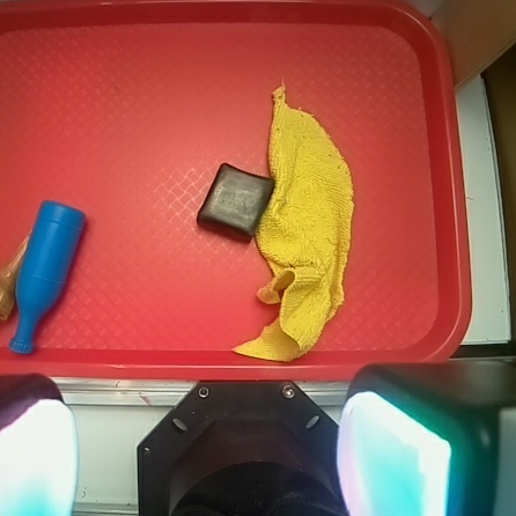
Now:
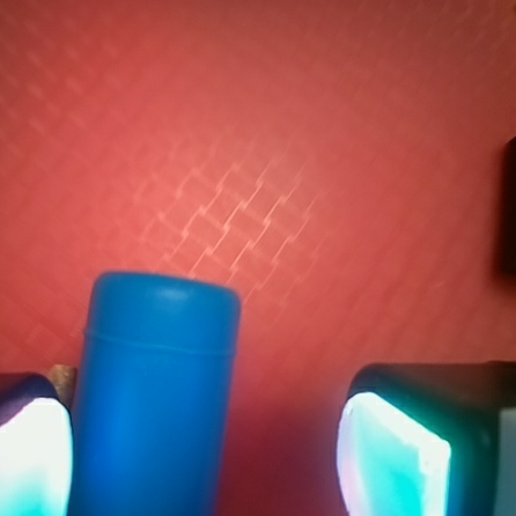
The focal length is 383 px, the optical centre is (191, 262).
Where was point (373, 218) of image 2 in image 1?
[155, 199]
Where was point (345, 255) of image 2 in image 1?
[140, 212]
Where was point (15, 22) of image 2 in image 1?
[33, 104]
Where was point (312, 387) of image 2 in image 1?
[116, 258]
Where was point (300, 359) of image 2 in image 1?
[113, 247]
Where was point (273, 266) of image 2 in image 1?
[111, 212]
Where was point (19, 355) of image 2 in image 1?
[17, 230]
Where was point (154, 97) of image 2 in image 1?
[80, 142]
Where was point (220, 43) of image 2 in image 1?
[110, 121]
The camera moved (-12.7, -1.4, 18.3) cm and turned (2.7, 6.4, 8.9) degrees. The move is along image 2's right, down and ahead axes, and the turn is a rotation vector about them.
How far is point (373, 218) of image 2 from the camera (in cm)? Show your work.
In image 1: (155, 199)
Lens distortion: small
Corrected for the turn = (155, 199) rotated by (-2.7, -6.4, -8.9) degrees = (104, 226)
Shift in x = 104 − 373 = -269 px
Pixels from centre = 104 − 191 = -87 px
Depth = (focal length × move right − pixels from centre × move ahead) / shift = (383 × (-12.7) − (-87) × 18.3) / (-269) = (-4864.1 − (-1592.1)) / (-269) = -3272 / (-269) = 12.2 cm
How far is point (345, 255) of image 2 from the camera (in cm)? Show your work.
In image 1: (140, 212)
Lens distortion: small
Corrected for the turn = (140, 212) rotated by (-2.7, -6.4, -8.9) degrees = (90, 241)
Shift in x = 90 − 345 = -255 px
Pixels from centre = 90 − 191 = -101 px
Depth = (focal length × move right − pixels from centre × move ahead) / shift = (383 × (-12.7) − (-101) × 18.3) / (-255) = (-4864.1 − (-1848.3)) / (-255) = -3015.8 / (-255) = 11.8 cm
